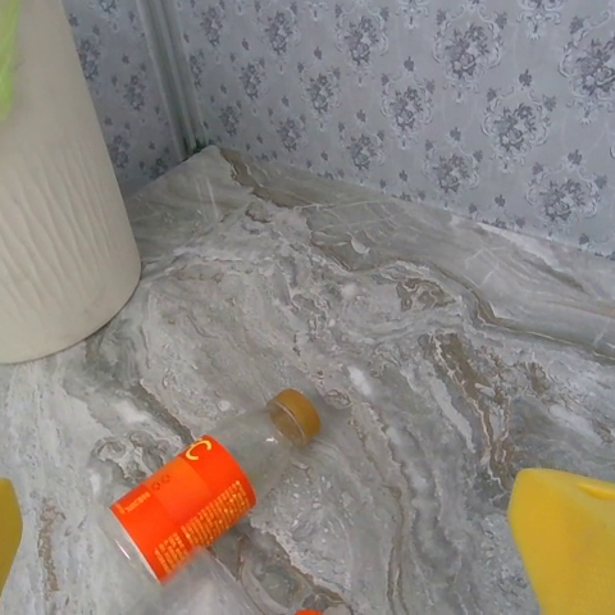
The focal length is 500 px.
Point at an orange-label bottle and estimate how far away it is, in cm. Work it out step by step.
Pixel: (178, 511)
Endpoints: (136, 544), (239, 465)
Apparent size = √((239 - 136)² + (544 - 465)²) = 130 px
Real size ≈ 7.4 cm
Distance = focal length · real size / apparent size = 500 · 7.4 / 130 = 28.5 cm
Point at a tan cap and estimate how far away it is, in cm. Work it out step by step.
Pixel: (301, 410)
Endpoints: (276, 396), (315, 435)
Apparent size = √((315 - 276)² + (435 - 396)²) = 55 px
Real size ≈ 3.9 cm
Distance = focal length · real size / apparent size = 500 · 3.9 / 55 = 35.5 cm
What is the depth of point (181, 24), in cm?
69.4
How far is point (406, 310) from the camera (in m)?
0.46
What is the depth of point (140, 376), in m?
0.45
